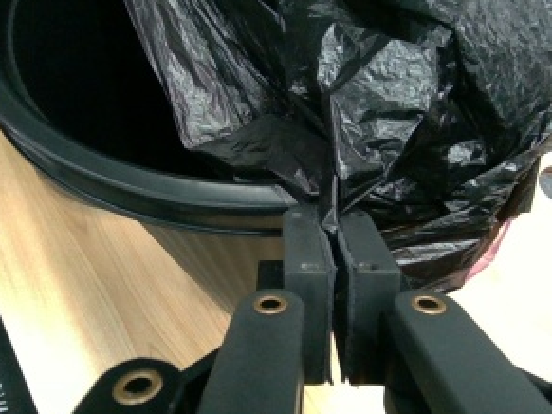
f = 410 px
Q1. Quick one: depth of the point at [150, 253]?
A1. The point at [150, 253] sits about 39.9 cm away.

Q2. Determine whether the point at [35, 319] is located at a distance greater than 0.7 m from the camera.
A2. no

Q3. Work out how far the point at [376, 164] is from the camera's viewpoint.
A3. Somewhere near 9.9 cm.

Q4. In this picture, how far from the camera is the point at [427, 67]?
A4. It's about 10.7 cm away.

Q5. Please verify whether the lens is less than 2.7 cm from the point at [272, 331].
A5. no

